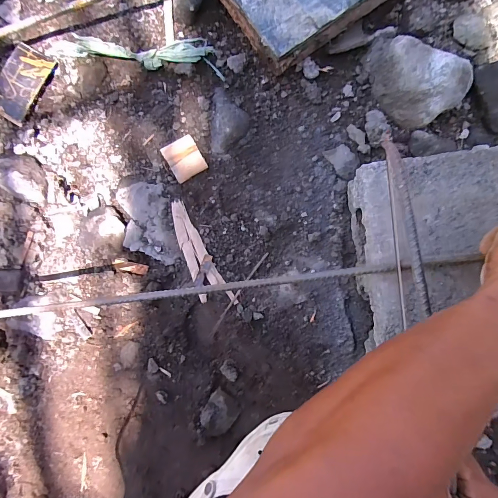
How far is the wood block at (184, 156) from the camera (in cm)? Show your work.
Opposite edges: (174, 141), (194, 176)
Physical size ≈ 6.7 cm
Size in pixels = √((194 − 174)² + (176 − 141)²) = 40 px
Focal length ≈ 330 px
Depth = focal length × physical size ÷ size in pixels = 330 × 6.7 ÷ 40 = 55.3 cm
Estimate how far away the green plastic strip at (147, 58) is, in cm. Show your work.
Opposite edges: (48, 49), (222, 74)
Physical size ≈ 29.2 cm
Size in pixels = √((222 − 48)² + (74 − 49)²) = 176 px
Depth = focal length × physical size ÷ size in pixels = 330 × 29.2 ÷ 176 = 54.8 cm
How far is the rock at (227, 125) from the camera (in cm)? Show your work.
Opposite edges: (221, 87), (219, 154)
Physical size ≈ 10.9 cm
Size in pixels = √((221 − 219)² + (154 − 87)²) = 67 px
Depth = focal length × physical size ÷ size in pixels = 330 × 10.9 ÷ 67 = 53.7 cm
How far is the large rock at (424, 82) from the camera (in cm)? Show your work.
Opposite edges: (363, 67), (472, 67)
Physical size ≈ 16.4 cm
Size in pixels = 472 − 363 = 109 px
Depth = focal length × physical size ÷ size in pixels = 330 × 16.4 ÷ 109 = 49.7 cm
